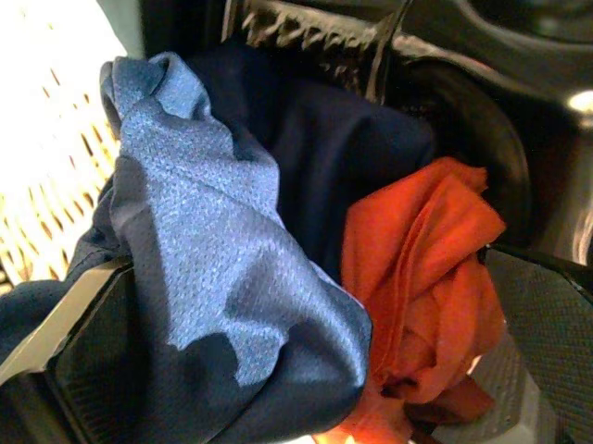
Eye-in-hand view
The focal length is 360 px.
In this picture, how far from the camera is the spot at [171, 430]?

0.078 metres

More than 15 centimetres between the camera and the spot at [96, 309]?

no

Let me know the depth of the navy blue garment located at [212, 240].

0.080 metres

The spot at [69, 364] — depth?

0.063 metres

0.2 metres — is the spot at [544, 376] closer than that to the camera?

yes

